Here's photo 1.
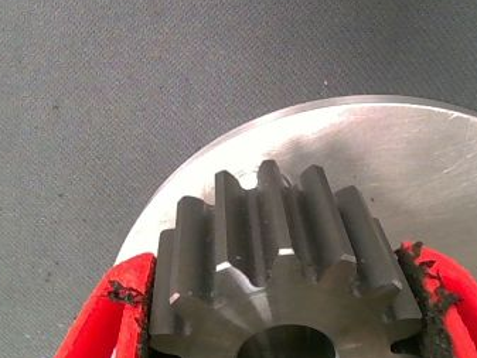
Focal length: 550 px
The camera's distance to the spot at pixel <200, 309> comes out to 8.0 cm.
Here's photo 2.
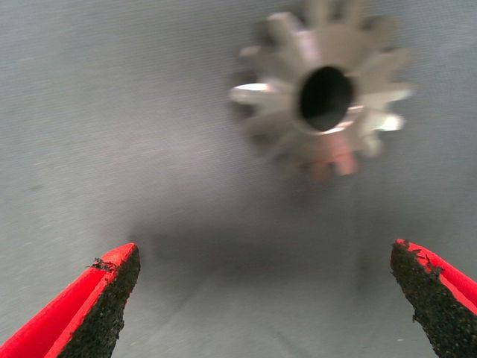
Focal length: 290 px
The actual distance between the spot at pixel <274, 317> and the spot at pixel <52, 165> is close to 11.4 cm.
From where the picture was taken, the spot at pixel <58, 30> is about 8.0 cm away.
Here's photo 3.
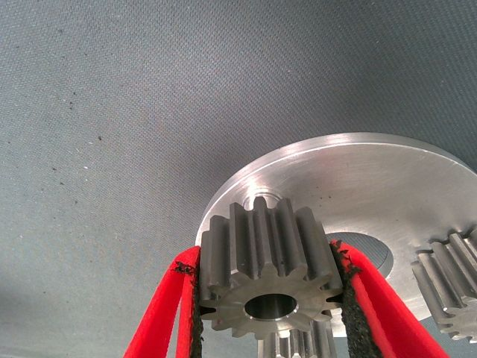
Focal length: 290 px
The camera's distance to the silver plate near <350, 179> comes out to 10.8 cm.
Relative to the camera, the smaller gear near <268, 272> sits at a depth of 7.4 cm.
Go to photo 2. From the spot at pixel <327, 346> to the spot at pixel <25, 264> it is 14.6 cm.
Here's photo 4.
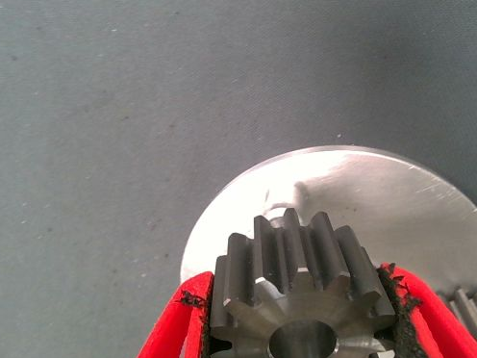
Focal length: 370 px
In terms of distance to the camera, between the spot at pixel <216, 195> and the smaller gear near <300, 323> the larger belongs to the spot at pixel <216, 195>.
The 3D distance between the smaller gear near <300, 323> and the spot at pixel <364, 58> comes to 9.8 cm.
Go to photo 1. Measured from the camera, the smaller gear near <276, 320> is 8.1 cm away.
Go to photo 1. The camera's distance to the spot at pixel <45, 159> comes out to 14.4 cm.
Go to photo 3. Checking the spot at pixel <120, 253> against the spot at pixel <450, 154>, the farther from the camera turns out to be the spot at pixel <120, 253>.
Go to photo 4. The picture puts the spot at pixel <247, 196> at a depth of 14.0 cm.
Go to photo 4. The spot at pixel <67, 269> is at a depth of 19.7 cm.
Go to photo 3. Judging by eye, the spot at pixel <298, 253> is 7.6 cm from the camera.
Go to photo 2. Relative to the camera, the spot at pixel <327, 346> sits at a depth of 15.1 cm.
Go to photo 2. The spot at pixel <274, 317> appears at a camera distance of 13.6 cm.
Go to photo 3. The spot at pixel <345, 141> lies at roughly 10.0 cm from the camera.
